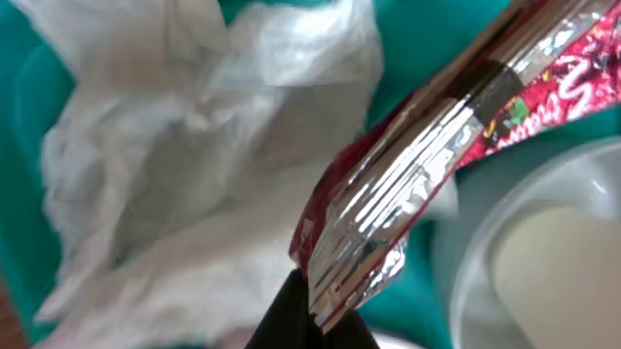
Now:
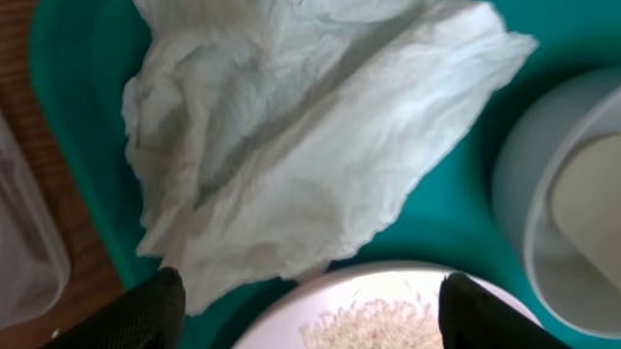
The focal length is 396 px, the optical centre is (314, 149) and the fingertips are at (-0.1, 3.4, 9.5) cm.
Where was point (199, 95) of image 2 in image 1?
[119, 152]
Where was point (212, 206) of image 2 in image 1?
[124, 280]
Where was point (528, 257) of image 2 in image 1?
[454, 317]
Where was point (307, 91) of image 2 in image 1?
[236, 149]
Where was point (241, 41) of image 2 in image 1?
[167, 100]
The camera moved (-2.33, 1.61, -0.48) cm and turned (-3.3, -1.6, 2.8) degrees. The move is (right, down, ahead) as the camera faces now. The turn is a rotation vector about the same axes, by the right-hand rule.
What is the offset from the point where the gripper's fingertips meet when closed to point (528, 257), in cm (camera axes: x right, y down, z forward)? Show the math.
Same point in image 1: (454, 317)
Lens distortion: small
Without the rotation = (454, 317) rotated by (3.3, 1.6, -2.8) degrees = (471, 285)
Disparity in x = 471 - 528 = -57 px
Pixels from centre = 471 - 314 = 157 px
Depth = (focal length * move right - pixels from centre * move ahead) / disparity = (396 * (-2.33) - 157 * (-0.48)) / (-57) = (-922.68 - (-75.36)) / (-57) = -847.32 / (-57) = 14.9 cm
Right of the camera = (x - centre x) * depth / focal length = (528 - 314) * 14.9 / 396 = 8.1 cm
Down from the camera = (y - centre y) * depth / focal length = (257 - 149) * 14.9 / 396 = 4.1 cm
From the fingertips = (right, down, depth) - fingertips = (8.1, 4.1, 14.9) - (-0.1, 3.4, 9.5) = (8.2, 0.7, 5.4) cm
Between the fingers? no
